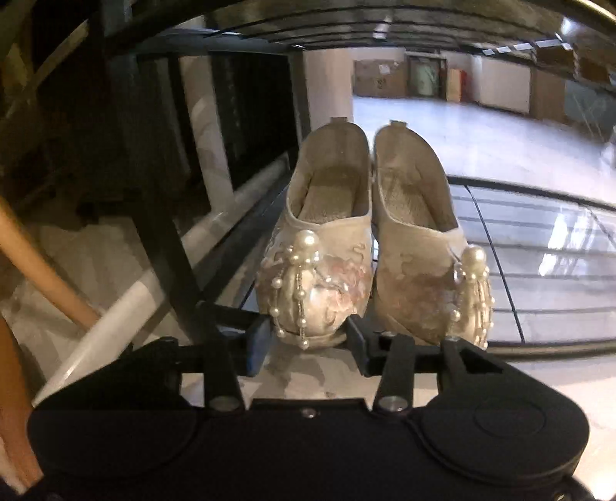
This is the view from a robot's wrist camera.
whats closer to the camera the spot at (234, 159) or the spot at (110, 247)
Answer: the spot at (234, 159)
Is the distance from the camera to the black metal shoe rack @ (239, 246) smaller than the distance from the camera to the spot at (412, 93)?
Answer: yes
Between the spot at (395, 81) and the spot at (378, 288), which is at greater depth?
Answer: the spot at (395, 81)
